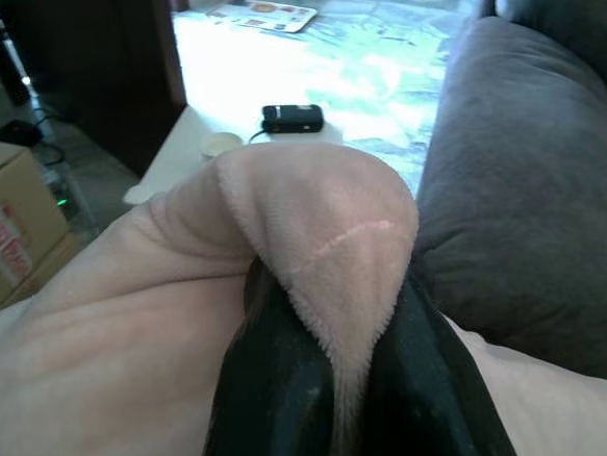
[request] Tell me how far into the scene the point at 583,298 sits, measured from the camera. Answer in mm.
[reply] It's 304 millimetres away.
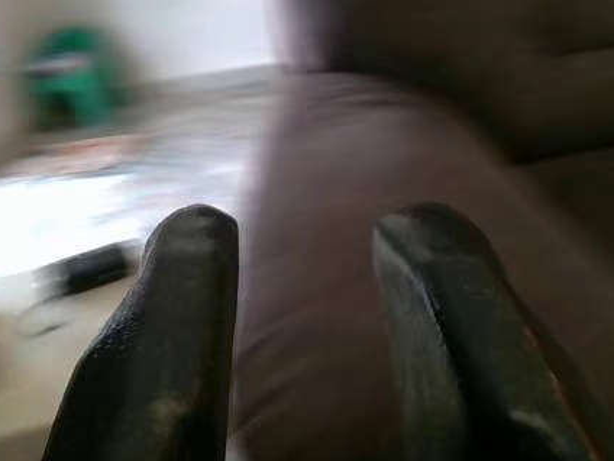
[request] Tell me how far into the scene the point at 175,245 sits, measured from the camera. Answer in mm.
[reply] It's 82 millimetres away.
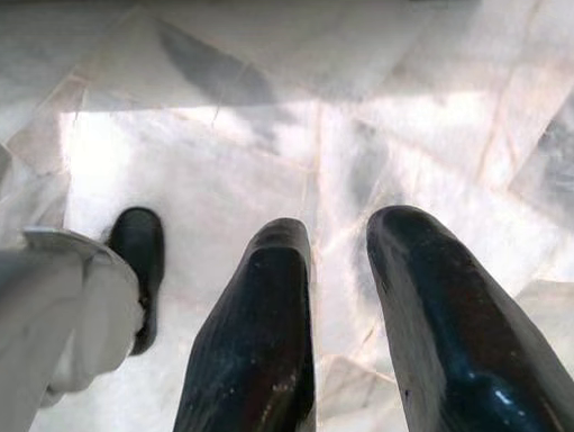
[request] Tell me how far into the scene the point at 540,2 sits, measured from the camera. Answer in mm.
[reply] It's 722 millimetres away.
